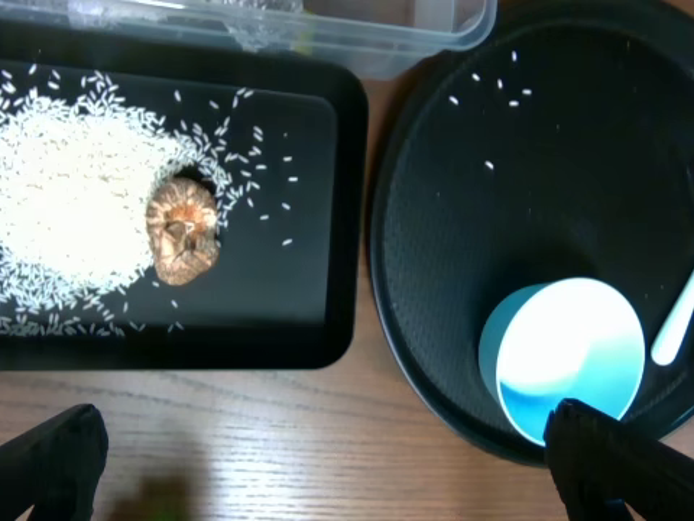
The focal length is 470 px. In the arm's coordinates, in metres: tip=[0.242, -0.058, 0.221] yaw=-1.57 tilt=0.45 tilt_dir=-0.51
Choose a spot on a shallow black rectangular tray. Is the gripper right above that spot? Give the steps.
Shallow black rectangular tray: at (268, 316)
Spot straight below the gripper: (247, 287)
Gap right in the image: about 0.014 m
Gap up in the image: about -0.019 m
Image right, in the arm's axes = (cos(yaw), sin(yaw)) = (cos(-1.57), sin(-1.57)) = (0.001, -1.000)
Image up, in the arm's axes = (-sin(yaw), cos(yaw)) = (1.000, 0.001)
Move = gap right * image right + gap up * image up = 0.014 * (0.001, -1.000) + (-0.019) * (1.000, 0.001) = (-0.019, -0.014) m
New position = tip + move = (0.242, -0.058) + (-0.019, -0.014) = (0.223, -0.072) m
Length of the move = sqrt((-0.019)^2 + (-0.014)^2) = 0.024 m
Lined up (within 0.02 m)? 0.024 >= 0.02, so no
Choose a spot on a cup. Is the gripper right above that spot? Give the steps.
Cup: at (563, 340)
Spot straight below the gripper: (247, 287)
Gap right in the image: about 0.239 m
Gap up in the image: about -0.044 m
Image right, in the arm's axes = (cos(yaw), sin(yaw)) = (cos(-1.57), sin(-1.57)) = (0.001, -1.000)
Image up, in the arm's axes = (-sin(yaw), cos(yaw)) = (1.000, 0.001)
Move = gap right * image right + gap up * image up = 0.239 * (0.001, -1.000) + (-0.044) * (1.000, 0.001) = (-0.044, -0.239) m
New position = tip + move = (0.242, -0.058) + (-0.044, -0.239) = (0.198, -0.297) m
Length of the move = sqrt((-0.044)^2 + (-0.239)^2) = 0.243 m
Lined up (within 0.02 m)? 0.243 >= 0.02, so no
